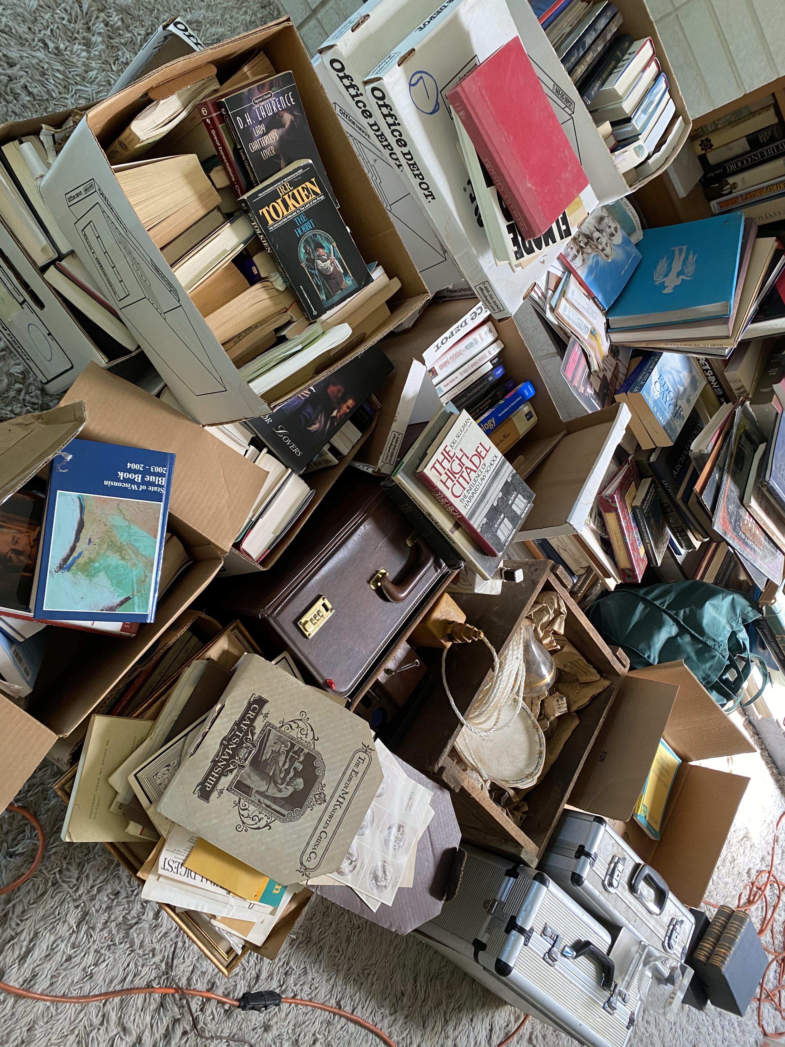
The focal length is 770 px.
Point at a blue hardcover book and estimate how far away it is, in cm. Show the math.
Pixel: (104, 533)
Edges: (89, 617), (118, 445)
Size in the image = sqrt((118 - 89)**2 + (617 - 445)**2) = 174 px
True size ~ 20.4 cm
Depth = focal length * true size / size in the image = 770 * 20.4 / 174 = 90.3 cm
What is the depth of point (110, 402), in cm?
94.3
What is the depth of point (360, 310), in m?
1.081
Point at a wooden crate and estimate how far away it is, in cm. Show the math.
Pixel: (144, 848)
Edges: (201, 650), (223, 974)
Size in the image = sqrt((223 - 201)**2 + (974 - 650)**2) = 325 px
True size ~ 46.9 cm
Depth = focal length * true size / size in the image = 770 * 46.9 / 325 = 111.1 cm
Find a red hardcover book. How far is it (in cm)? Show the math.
Pixel: (518, 137)
Edges: (487, 60), (554, 221)
Size in the image = sqrt((554 - 487)**2 + (221 - 60)**2) = 174 px
True size ~ 24.2 cm
Depth = focal length * true size / size in the image = 770 * 24.2 / 174 = 107.1 cm
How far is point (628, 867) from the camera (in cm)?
153.5
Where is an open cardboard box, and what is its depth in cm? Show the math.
Pixel: (144, 263)
Edges: (144, 351), (302, 43)
Size in the image = sqrt((302 - 144)**2 + (351 - 43)**2) = 346 px
True size ~ 40.5 cm
Depth = focal length * true size / size in the image = 770 * 40.5 / 346 = 90.1 cm
